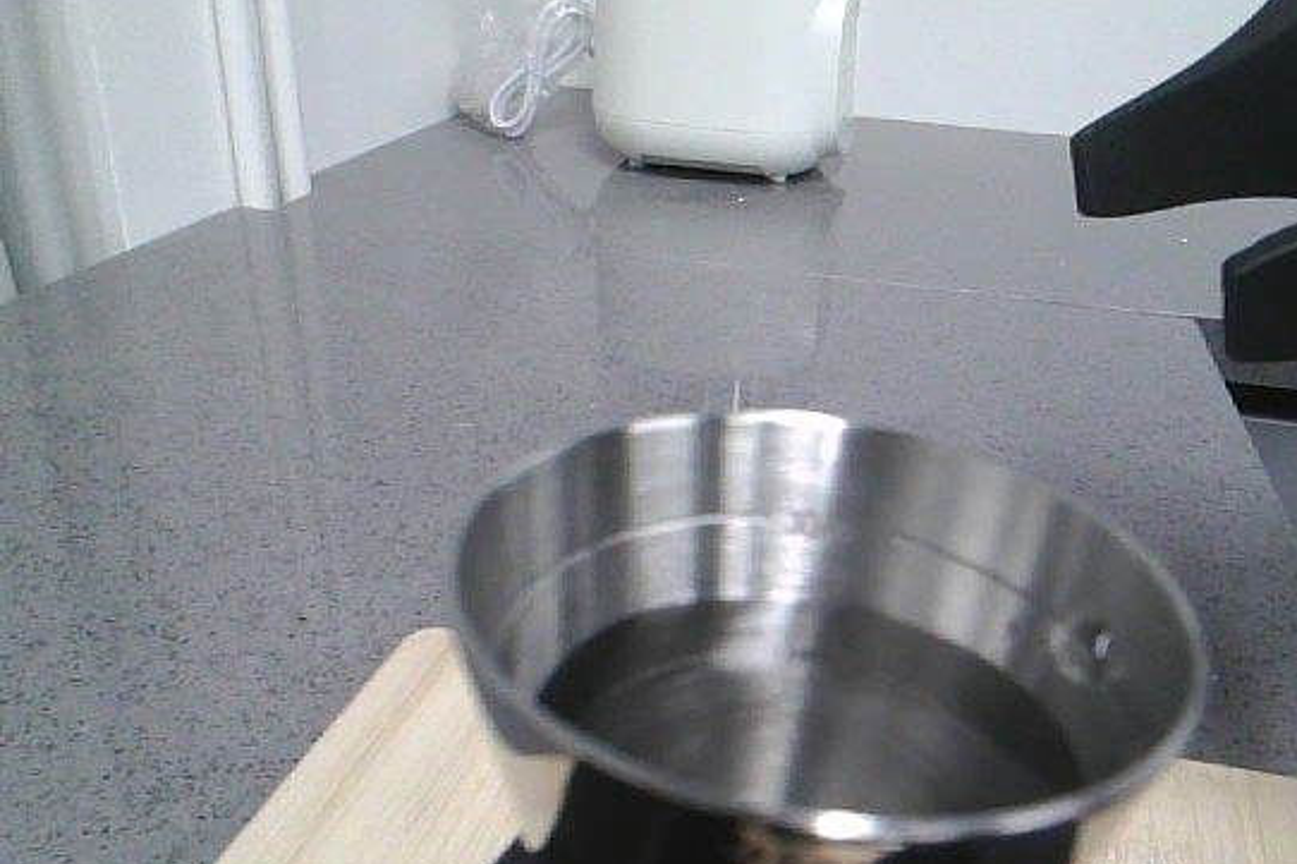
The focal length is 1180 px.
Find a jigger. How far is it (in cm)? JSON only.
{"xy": [826, 652], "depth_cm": 10.2}
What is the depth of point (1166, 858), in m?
0.285
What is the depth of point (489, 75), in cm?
106.4
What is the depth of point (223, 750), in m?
0.324
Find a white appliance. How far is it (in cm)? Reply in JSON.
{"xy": [721, 61], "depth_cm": 91.0}
